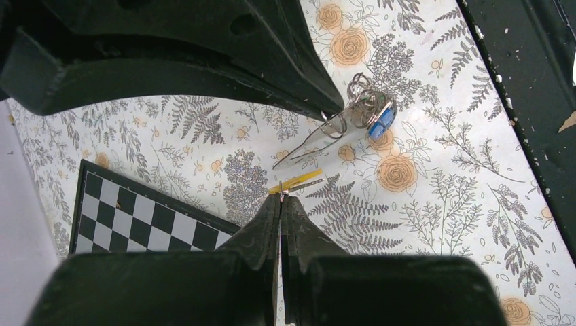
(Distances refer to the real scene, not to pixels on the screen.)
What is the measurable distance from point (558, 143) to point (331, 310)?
33.5 centimetres

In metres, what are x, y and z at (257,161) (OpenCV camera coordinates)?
(-0.041, -0.006, 0.369)

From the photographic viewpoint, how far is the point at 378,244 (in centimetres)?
32.5

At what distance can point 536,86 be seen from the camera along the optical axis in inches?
10.39

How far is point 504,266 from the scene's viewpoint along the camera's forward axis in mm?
284

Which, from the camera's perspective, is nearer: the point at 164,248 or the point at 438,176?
the point at 438,176

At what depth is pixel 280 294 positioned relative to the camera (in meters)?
0.070

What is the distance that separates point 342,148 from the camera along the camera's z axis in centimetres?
33.1

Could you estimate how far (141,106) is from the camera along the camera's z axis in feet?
1.405

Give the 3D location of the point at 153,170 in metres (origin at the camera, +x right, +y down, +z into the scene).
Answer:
(-0.200, 0.006, 0.429)

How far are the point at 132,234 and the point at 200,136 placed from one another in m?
0.181

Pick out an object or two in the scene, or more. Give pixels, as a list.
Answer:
- yellow-tagged key [295,182]

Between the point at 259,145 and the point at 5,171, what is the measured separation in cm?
50.0

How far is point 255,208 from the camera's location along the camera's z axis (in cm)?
37.6

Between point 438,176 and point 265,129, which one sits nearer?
point 438,176

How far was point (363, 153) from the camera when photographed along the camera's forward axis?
1.061ft

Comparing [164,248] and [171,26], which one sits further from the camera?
[164,248]

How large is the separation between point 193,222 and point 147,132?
0.512 feet
